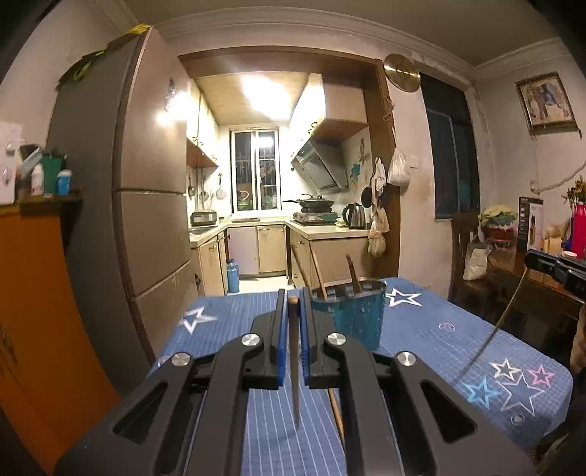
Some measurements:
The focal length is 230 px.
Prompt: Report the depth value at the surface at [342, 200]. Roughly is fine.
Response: 237 centimeters

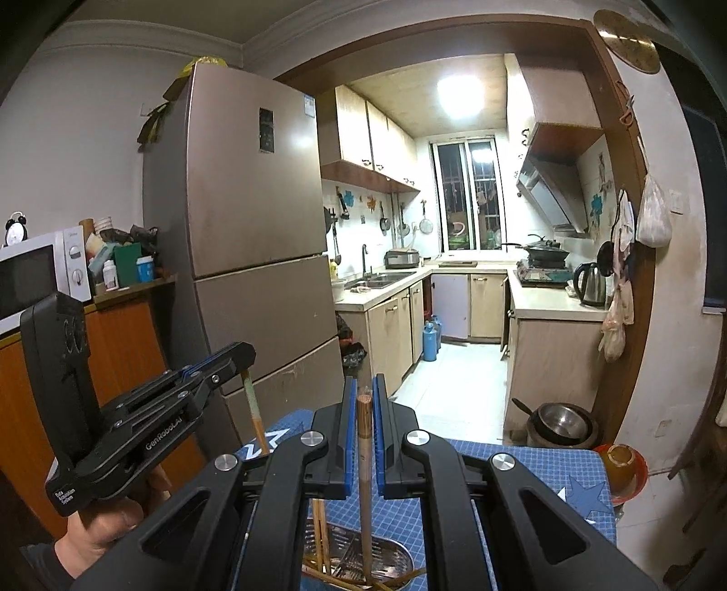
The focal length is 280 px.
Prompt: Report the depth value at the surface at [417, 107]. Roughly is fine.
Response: 199 centimeters

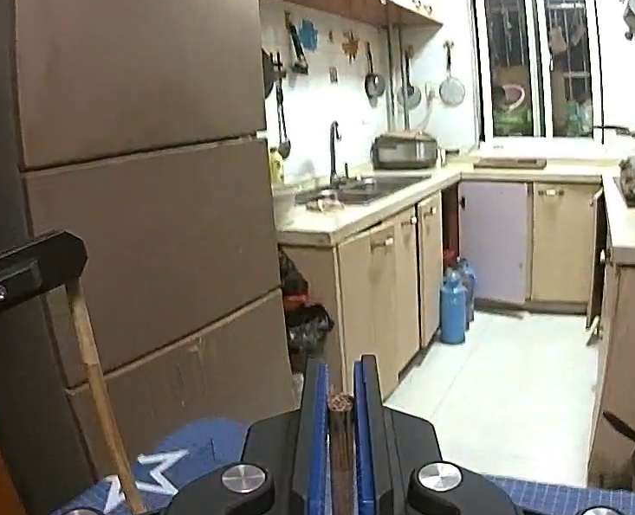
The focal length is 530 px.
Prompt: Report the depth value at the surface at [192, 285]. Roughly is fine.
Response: 99 centimeters

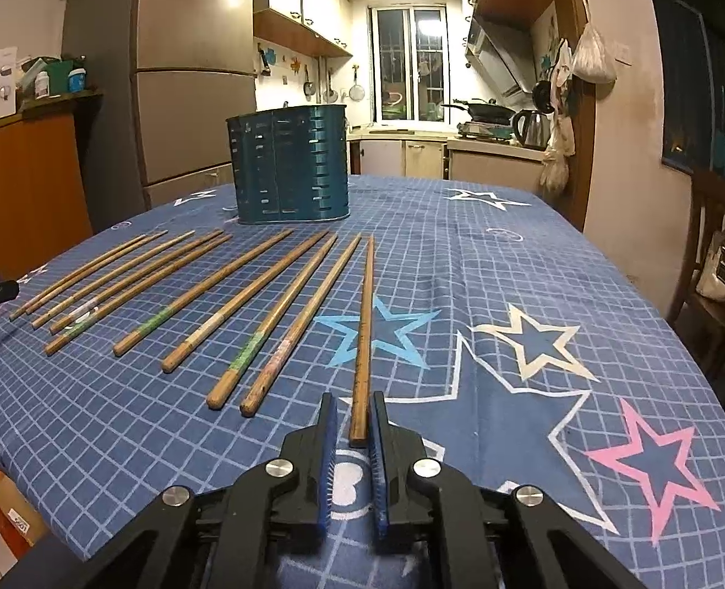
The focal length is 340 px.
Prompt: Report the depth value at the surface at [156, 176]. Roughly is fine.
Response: 80 centimeters

